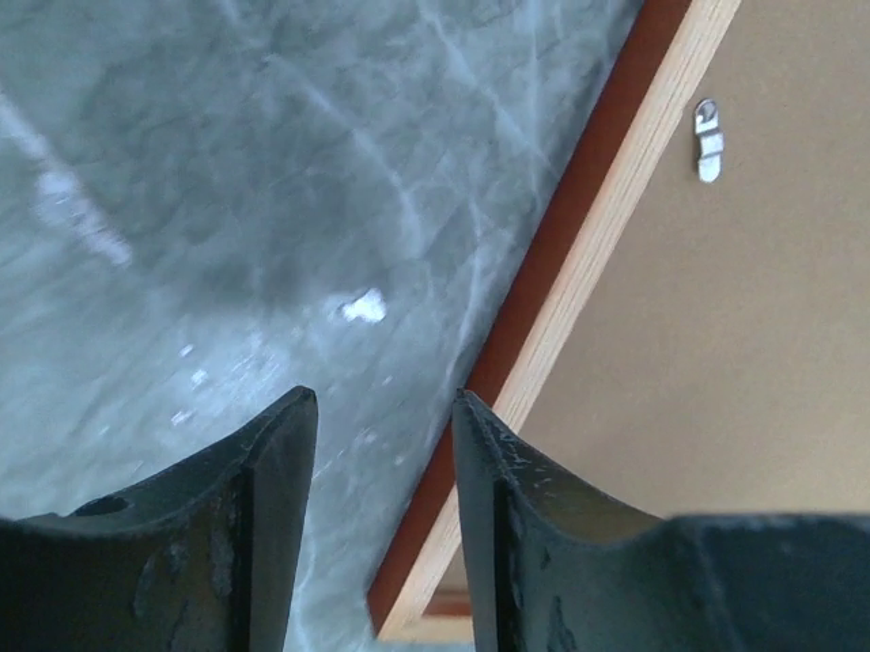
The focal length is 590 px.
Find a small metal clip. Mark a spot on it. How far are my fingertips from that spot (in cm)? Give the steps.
Where the fingertips would meet: at (382, 398), depth ≈ 14.9 cm
Small metal clip: at (710, 136), depth ≈ 17.7 cm
Forward = object depth - fingertip depth = 17.7 - 14.9 = 2.8 cm
Right of the fingertips ≈ 9.8 cm
Down from the fingertips ≈ -7.6 cm
Total distance = √(forward² + right² + down²) = √(2.8² + 9.8² + (-7.6)²) = 12.7 cm
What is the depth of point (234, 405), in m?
0.17
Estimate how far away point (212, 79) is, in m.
0.13
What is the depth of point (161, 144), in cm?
13.7
